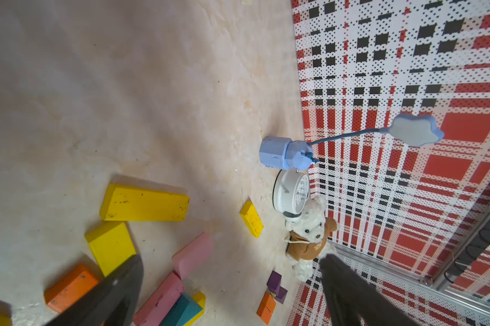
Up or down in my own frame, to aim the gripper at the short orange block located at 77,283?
down

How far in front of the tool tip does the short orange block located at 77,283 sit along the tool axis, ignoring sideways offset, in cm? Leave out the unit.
3.2

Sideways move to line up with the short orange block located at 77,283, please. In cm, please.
left: 12.9

